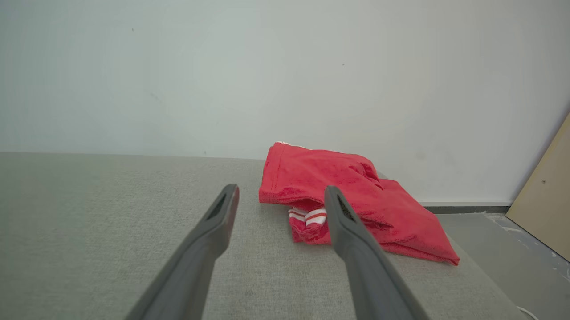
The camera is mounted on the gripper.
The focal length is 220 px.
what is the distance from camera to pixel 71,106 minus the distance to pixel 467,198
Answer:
around -0.292 m
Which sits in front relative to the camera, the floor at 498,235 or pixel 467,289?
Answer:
pixel 467,289
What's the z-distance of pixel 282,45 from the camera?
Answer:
around 0.577 m
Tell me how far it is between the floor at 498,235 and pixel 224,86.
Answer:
around 1.148 m
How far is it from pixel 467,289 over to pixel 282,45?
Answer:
around 0.596 m
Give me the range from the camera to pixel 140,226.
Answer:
around 0.242 m
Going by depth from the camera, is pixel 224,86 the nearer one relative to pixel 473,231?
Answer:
yep
